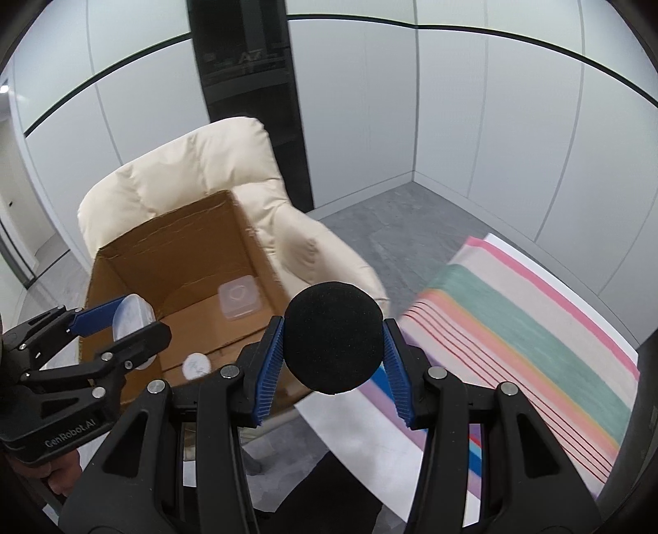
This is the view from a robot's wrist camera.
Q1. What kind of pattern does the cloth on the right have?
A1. It has stripes of different colours and widths, including pink, green, orange and thin red lines.

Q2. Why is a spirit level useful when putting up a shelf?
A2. Its bubble shows whether the shelf is sitting perfectly horizontal.

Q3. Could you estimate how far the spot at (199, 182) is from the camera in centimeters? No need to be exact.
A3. Depth: 51 centimeters.

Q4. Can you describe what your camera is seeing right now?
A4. My gripper is holding a round black ball in front of an open cardboard box on a cream padded chair, with a striped cloth on a white surface to the right and white panelled walls behind.

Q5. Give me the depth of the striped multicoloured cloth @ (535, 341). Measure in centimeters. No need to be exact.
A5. 31 centimeters or so.

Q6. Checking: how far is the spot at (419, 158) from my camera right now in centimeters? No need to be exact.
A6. Around 144 centimeters.

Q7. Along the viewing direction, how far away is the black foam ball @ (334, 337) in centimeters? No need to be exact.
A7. The camera is 11 centimeters from the black foam ball @ (334, 337).

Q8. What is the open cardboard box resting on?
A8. A cream padded chair

